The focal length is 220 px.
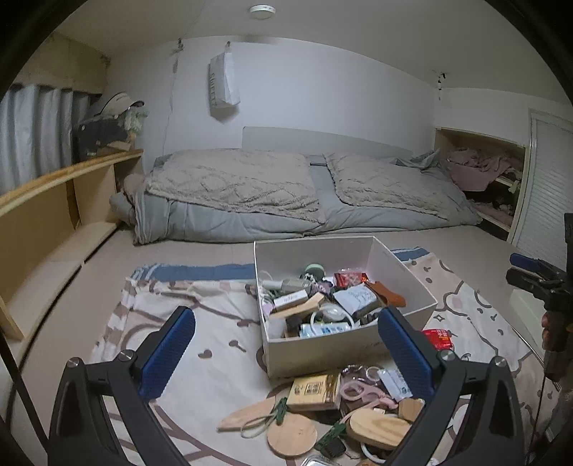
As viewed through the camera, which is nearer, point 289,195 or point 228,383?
point 228,383

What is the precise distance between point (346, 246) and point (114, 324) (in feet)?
1.800

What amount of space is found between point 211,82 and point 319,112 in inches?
23.93

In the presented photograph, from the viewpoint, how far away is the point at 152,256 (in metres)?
0.607

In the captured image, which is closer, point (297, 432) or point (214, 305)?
point (297, 432)

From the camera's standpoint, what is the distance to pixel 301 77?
0.943 metres

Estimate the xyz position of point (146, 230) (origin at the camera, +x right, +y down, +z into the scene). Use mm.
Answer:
(-466, -52, 638)

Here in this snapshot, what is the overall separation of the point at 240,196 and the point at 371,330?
651mm

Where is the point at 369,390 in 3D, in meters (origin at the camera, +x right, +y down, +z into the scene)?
(0.122, 0.206, 0.247)

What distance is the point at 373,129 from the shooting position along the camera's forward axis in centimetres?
116.4

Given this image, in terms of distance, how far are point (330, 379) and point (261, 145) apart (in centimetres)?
110.4

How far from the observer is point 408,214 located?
3.071ft

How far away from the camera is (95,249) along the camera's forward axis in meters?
0.574

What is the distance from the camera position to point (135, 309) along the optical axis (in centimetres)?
36.5

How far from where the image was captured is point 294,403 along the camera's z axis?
0.816 ft

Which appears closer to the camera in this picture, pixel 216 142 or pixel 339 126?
pixel 216 142

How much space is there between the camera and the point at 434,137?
1.257 m
